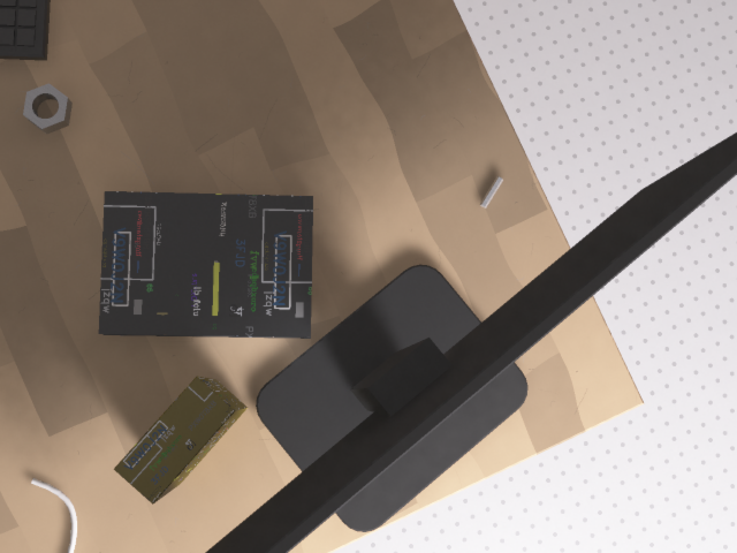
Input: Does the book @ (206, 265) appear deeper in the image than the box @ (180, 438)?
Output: Yes
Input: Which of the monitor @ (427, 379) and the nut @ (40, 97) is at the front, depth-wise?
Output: The monitor
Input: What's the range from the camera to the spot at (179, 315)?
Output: 971 mm
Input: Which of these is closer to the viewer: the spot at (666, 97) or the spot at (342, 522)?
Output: The spot at (342, 522)
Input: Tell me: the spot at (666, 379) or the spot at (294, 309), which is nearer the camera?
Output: The spot at (294, 309)
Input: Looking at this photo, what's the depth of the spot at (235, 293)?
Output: 976 mm
